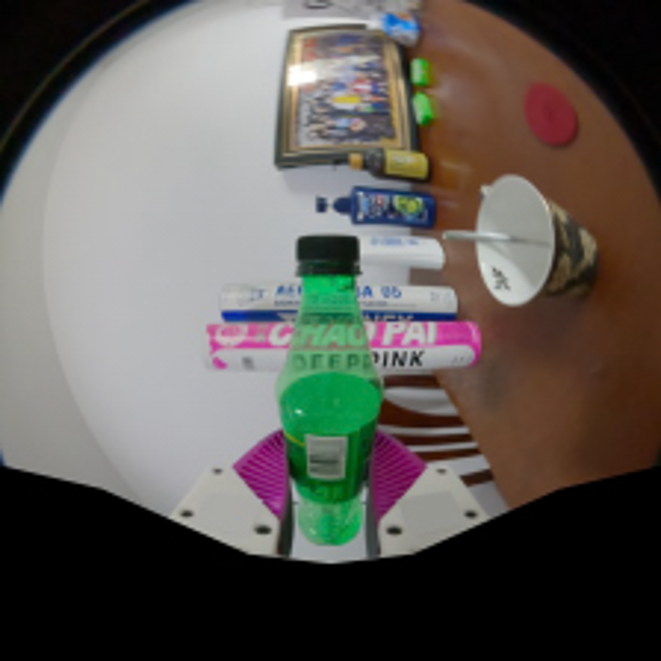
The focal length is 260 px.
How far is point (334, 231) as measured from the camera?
0.640 metres

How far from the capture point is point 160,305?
69.5 centimetres

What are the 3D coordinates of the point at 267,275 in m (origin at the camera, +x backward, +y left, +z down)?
(-0.677, 0.173, -0.146)

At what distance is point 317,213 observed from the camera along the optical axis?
0.623m

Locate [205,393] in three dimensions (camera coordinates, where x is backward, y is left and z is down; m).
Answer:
(-0.811, 0.442, 0.226)

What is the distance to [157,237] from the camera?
62.0 cm

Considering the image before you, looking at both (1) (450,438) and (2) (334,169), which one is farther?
(1) (450,438)

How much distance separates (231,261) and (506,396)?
69.1 centimetres

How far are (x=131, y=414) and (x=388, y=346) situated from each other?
1.188 metres

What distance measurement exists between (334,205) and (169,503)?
6.195 ft

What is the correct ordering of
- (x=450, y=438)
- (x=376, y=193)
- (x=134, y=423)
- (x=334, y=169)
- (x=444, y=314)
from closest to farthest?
(x=444, y=314) < (x=376, y=193) < (x=334, y=169) < (x=450, y=438) < (x=134, y=423)

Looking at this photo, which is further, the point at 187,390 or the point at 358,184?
the point at 187,390

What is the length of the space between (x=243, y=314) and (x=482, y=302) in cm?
36.6

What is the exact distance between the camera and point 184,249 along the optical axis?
0.640m

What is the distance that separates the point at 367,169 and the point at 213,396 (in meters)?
0.825

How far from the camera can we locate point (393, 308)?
40.0 cm

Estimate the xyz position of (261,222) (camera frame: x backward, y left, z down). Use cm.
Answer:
(-62.6, 18.5, -28.3)

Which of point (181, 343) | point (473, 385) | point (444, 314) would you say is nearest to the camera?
point (473, 385)

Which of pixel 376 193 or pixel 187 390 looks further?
pixel 187 390

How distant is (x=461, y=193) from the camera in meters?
0.341

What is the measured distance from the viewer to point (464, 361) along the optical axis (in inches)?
13.21

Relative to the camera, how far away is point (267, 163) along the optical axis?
1.869 feet

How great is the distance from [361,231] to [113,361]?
106.2 cm
